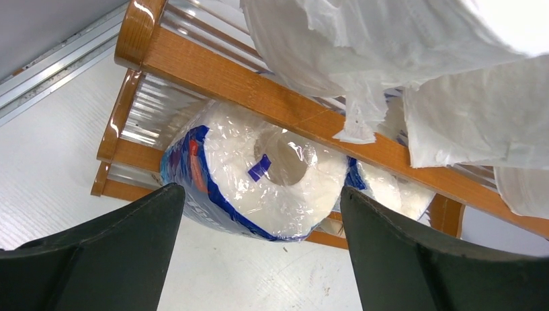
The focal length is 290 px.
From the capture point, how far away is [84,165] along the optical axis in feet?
1.17

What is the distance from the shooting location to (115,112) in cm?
22.3

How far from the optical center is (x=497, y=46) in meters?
0.08

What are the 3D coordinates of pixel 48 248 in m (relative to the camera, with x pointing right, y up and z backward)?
(-0.053, -0.022, -0.067)

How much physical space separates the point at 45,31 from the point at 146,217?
387mm

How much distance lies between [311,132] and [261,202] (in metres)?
0.05

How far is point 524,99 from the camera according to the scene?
0.487 feet

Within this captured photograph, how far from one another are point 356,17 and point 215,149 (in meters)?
0.10

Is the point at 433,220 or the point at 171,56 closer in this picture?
the point at 171,56

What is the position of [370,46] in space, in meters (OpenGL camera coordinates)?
(0.035, 0.040, -0.107)

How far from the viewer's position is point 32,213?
0.33 metres

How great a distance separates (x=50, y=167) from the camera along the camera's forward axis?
1.116ft

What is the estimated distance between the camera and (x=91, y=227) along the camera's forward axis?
0.09 meters

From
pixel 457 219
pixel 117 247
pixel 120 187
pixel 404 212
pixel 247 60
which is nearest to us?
pixel 117 247

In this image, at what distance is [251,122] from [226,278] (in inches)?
13.49

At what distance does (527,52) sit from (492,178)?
222 mm

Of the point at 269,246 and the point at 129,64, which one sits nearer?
the point at 129,64

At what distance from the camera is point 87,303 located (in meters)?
0.07

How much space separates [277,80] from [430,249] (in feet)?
0.42

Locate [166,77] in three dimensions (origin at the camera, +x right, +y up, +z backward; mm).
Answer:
(-50, 36, -132)

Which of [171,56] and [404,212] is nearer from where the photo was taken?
[171,56]

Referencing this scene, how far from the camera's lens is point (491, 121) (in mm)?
165

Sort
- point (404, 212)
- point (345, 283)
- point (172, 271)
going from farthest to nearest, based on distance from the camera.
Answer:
point (345, 283), point (172, 271), point (404, 212)
